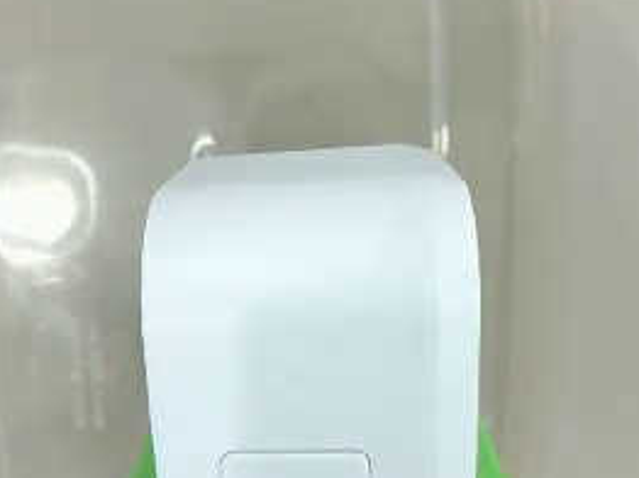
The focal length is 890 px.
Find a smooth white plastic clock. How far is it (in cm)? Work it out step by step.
Pixel: (306, 349)
Opposite edges: (154, 451), (476, 451)
Size in the image = 476 − 154 = 322 px
True size ≈ 4.3 cm
Depth = focal length × true size ÷ size in the image = 890 × 4.3 ÷ 322 = 11.9 cm
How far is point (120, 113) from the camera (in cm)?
21.7
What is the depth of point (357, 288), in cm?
11.0
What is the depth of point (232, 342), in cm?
11.1
